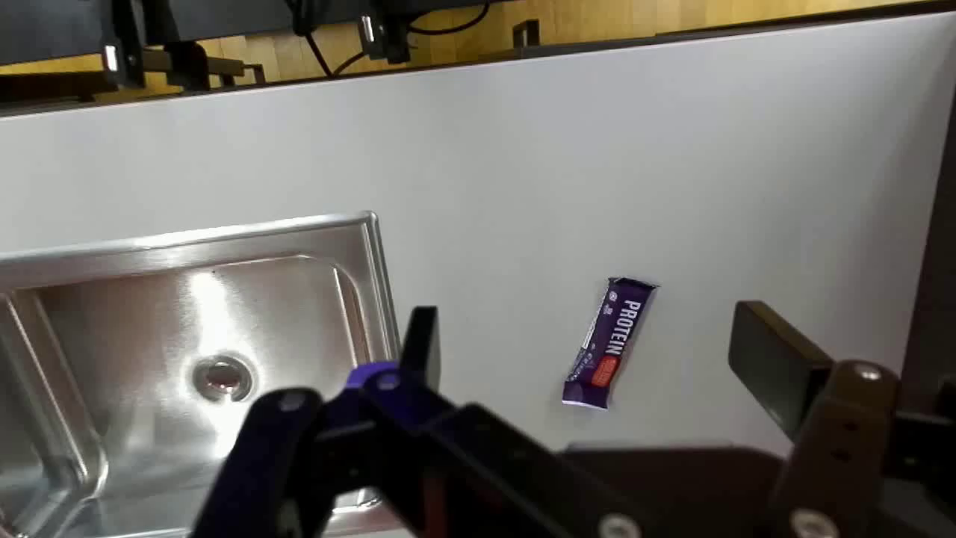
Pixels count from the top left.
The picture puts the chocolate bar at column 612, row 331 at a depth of 20.6 inches.
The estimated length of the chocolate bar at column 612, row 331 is 5.3 inches.
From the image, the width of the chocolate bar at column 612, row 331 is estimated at 1.7 inches.
